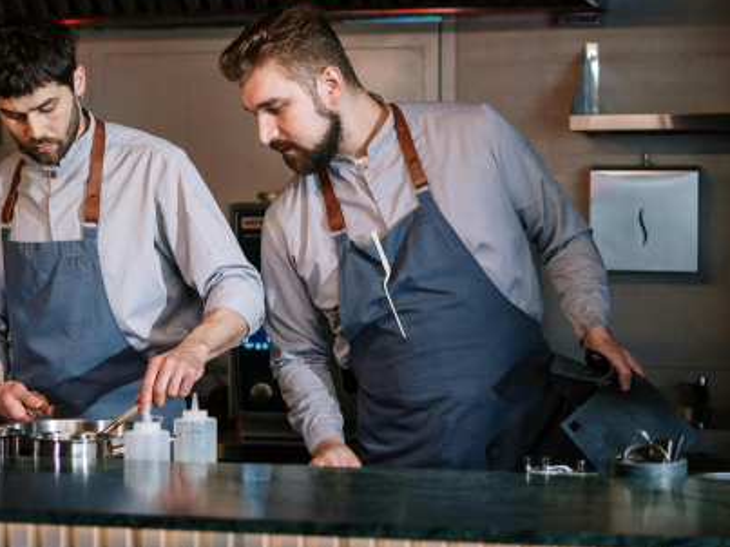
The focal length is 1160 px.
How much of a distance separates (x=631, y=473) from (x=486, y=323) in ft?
2.41

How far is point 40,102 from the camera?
7.78 ft

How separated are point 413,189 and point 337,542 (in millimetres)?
1125

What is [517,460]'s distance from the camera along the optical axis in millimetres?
2446

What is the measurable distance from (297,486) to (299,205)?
3.16 ft

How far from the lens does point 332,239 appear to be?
251 cm

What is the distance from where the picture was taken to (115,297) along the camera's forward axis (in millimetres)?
2485

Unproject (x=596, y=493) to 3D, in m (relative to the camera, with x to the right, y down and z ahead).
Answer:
(0.32, 0.31, 1.66)

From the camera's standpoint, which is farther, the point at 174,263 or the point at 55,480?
the point at 174,263

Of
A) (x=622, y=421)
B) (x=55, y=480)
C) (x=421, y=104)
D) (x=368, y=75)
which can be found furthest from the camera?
(x=368, y=75)

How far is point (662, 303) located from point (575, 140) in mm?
622

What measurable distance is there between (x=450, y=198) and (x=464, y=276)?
0.17 meters

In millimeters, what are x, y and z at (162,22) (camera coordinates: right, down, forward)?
(-748, -925, 4221)

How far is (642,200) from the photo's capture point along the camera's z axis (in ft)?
12.9

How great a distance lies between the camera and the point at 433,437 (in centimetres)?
242

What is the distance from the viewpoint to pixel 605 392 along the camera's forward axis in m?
2.24

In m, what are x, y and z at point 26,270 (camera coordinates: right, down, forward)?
(-0.75, -0.01, 2.54)

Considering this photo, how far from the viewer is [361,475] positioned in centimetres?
181

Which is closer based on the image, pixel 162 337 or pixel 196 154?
pixel 162 337

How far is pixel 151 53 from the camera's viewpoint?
14.0 ft

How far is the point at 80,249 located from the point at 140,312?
0.63ft

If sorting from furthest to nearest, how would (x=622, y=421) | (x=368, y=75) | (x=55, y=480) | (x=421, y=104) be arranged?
(x=368, y=75)
(x=421, y=104)
(x=622, y=421)
(x=55, y=480)

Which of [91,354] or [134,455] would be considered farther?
[91,354]
